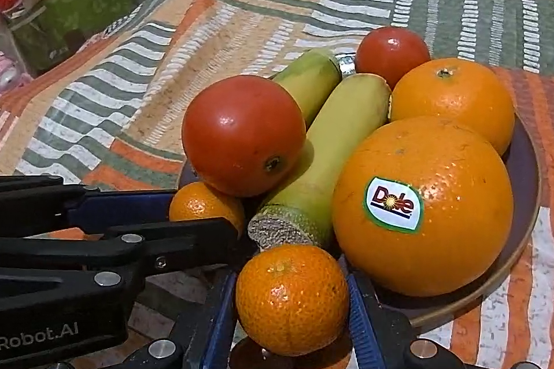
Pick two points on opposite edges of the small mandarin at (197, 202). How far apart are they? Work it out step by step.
Actual size ≈ 3.2 cm
Edge pixels: (172, 198), (244, 212)
Size in the image = √((244 − 172)² + (212 − 198)²) = 73 px
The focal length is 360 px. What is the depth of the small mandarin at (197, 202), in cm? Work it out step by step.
Distance = focal length × actual size ÷ size in the image = 360 × 3.2 ÷ 73 = 15.8 cm
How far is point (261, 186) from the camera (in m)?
0.139
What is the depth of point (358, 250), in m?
0.112
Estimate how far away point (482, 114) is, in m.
0.137
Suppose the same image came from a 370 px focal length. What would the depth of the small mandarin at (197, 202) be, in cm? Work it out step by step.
Distance = focal length × actual size ÷ size in the image = 370 × 3.2 ÷ 73 = 16.2 cm
